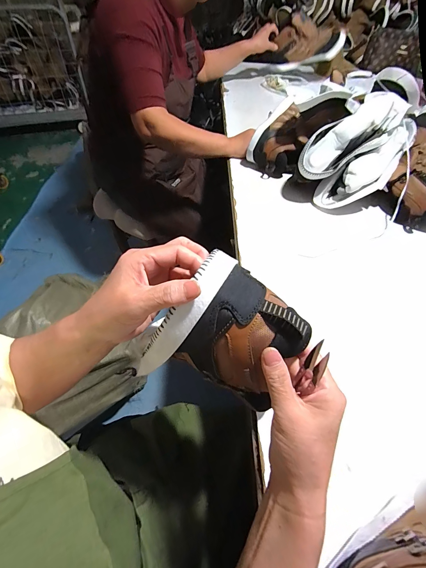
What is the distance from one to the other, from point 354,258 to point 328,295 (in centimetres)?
12.3

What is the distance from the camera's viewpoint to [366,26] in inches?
59.54

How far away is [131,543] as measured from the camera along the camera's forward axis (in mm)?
277

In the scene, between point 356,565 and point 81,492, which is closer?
point 81,492

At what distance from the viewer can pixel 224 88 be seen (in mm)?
1159

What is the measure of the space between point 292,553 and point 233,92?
1389mm

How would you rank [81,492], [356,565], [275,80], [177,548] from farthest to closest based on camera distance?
[275,80] → [177,548] → [356,565] → [81,492]

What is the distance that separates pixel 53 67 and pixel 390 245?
2.637m

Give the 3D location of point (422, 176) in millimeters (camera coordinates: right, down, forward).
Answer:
(482, -246, 633)

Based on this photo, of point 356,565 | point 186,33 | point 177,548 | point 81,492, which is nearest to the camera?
point 81,492

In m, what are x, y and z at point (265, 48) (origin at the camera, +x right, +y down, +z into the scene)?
(0.209, -0.944, 1.104)

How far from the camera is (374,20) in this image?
1.499m

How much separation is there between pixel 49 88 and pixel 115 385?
2422 millimetres

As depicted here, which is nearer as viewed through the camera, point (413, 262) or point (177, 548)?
point (177, 548)

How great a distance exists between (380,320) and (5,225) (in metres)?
2.027

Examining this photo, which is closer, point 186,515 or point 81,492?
point 81,492

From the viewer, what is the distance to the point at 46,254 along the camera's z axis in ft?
5.185

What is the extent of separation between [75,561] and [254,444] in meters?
0.232

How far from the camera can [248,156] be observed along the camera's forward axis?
0.766 m

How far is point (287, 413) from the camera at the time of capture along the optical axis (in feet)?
0.704

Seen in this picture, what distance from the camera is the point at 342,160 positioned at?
647mm

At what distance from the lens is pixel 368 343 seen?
1.608 feet

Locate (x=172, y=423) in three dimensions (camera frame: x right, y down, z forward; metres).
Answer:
(-0.082, 0.282, 0.557)
